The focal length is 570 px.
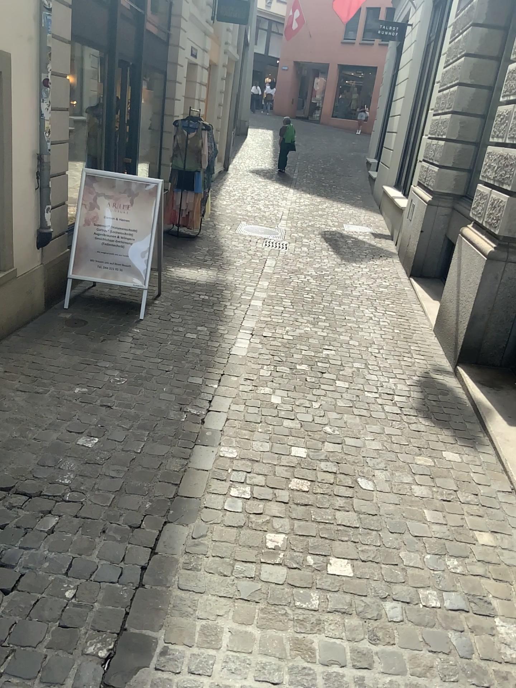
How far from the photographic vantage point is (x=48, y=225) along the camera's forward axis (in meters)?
4.30

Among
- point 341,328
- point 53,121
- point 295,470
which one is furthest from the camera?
point 341,328

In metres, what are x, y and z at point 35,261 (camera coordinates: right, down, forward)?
(-1.61, -0.55, 4.14)

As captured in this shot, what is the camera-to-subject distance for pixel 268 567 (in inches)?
86.9

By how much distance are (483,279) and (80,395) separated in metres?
2.95

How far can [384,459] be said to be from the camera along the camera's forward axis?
307 centimetres

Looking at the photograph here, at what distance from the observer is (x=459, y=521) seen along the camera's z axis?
8.57 ft

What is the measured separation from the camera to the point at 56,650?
5.71ft

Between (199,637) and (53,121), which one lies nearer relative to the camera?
(199,637)

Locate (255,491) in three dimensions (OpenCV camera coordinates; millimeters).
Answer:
(-8, 726, 2666)

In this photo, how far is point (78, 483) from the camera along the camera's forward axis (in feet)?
8.24

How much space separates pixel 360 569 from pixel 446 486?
2.79ft

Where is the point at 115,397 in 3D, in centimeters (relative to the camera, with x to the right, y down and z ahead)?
(-82, 36, 332)

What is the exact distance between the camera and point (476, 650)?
1.94 metres

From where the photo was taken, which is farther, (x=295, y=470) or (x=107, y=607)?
(x=295, y=470)

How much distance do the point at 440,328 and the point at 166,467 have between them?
9.32 ft

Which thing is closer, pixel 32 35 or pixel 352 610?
pixel 352 610

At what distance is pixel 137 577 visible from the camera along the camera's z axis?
2.06 metres

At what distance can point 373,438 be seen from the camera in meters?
3.28

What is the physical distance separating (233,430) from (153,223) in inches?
89.8

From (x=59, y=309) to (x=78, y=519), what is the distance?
2640 mm

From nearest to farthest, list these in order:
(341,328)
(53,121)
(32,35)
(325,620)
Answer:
(325,620), (32,35), (53,121), (341,328)

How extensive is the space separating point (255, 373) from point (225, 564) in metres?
1.88
